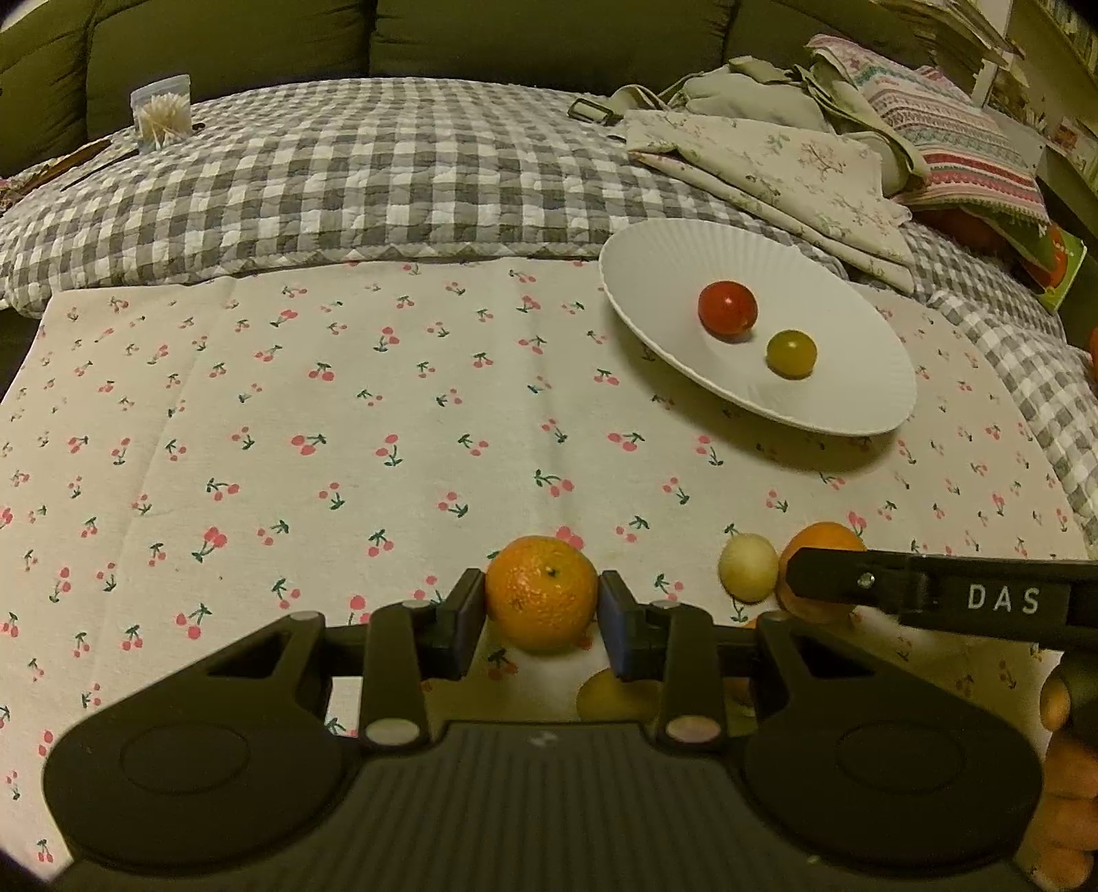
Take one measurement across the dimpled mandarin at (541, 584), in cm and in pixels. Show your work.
Real span ≈ 3.6 cm
Edge pixels: (541, 536), (541, 654)
Span in pixels = 654 - 536 = 118 px
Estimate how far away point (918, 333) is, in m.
0.336
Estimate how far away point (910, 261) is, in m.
0.366
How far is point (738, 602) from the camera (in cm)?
19.2
